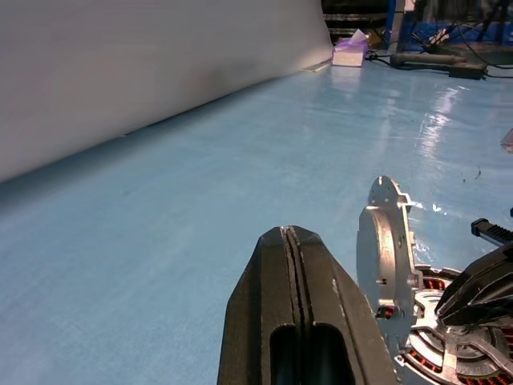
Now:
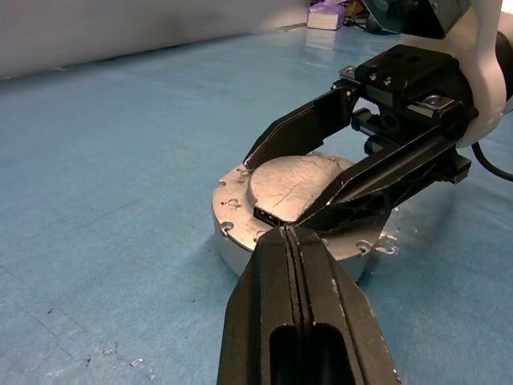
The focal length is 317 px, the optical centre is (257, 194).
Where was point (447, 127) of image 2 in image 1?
out of view
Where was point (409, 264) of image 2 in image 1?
out of view
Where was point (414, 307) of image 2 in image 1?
out of view
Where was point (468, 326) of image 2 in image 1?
out of view
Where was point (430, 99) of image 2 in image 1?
out of view
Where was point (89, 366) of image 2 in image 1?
out of view
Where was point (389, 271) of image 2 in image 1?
out of view
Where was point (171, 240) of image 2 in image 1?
hidden
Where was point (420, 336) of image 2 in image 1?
out of view
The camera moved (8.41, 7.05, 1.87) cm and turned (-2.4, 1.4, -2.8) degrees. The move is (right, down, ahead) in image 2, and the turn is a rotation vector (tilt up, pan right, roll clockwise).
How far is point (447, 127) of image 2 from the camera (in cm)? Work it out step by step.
In image 1: out of view, so can't triangulate
Depth by eye: about 13.8 cm
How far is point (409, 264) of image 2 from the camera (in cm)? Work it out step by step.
In image 1: out of view, so can't triangulate
Depth by eye: about 17.2 cm
